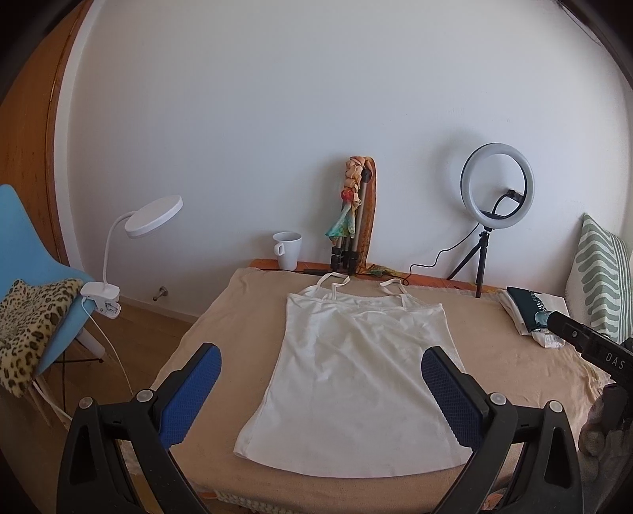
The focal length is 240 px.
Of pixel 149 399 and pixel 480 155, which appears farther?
pixel 480 155

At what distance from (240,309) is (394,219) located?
18.93 inches

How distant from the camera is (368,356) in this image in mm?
400

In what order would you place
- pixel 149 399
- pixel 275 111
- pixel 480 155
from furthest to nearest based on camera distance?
pixel 275 111
pixel 480 155
pixel 149 399

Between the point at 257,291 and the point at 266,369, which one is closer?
the point at 266,369

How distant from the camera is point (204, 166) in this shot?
64.1 centimetres

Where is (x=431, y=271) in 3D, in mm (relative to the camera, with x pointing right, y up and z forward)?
(362, 10, 726)

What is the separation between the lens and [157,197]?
0.700m

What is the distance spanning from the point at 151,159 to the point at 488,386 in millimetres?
1134

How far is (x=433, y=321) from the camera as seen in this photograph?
49.2 cm

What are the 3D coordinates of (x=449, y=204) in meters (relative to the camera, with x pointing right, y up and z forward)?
(0.383, 0.206, 0.622)

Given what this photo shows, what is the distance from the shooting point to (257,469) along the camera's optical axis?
21.9 centimetres

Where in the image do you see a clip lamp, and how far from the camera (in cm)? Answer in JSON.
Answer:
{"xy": [150, 218], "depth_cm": 25.5}

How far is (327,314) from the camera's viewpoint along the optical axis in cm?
49.9

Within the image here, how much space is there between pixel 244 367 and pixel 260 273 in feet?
1.064

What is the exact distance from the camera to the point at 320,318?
0.483 metres

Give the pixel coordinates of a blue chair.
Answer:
[27, 245]

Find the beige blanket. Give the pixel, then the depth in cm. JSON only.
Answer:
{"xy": [237, 316], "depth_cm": 48.0}

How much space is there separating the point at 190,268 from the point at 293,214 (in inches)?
17.89

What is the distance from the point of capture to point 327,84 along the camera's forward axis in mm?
505
